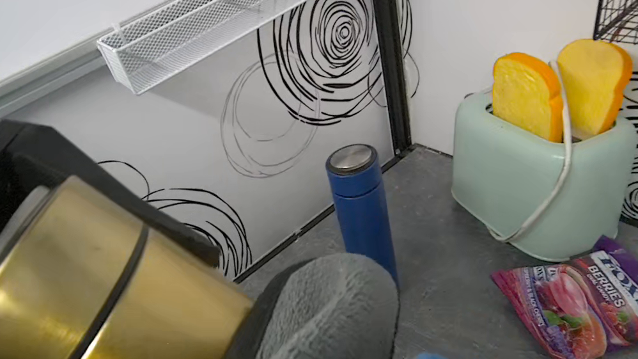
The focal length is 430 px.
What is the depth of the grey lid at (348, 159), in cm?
49.0
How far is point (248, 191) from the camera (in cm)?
76.3
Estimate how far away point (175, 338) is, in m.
0.129
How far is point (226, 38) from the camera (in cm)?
53.7
